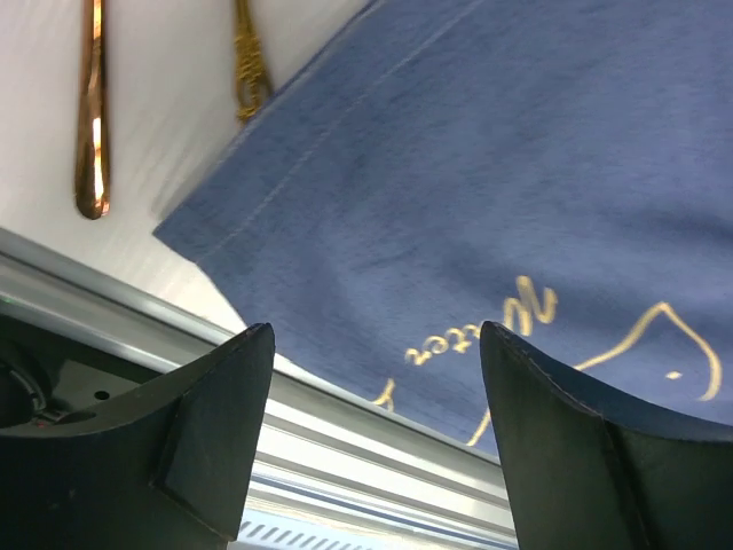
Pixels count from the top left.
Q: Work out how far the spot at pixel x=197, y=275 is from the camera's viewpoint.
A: 18.3 cm
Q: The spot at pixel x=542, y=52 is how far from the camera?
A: 15.5 cm
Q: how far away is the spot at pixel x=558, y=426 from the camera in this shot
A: 8.4 cm
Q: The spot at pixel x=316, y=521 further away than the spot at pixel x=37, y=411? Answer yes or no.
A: Yes
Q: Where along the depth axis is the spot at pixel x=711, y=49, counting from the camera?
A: 16.6 cm
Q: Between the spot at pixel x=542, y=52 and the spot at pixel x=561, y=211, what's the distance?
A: 6.8 cm
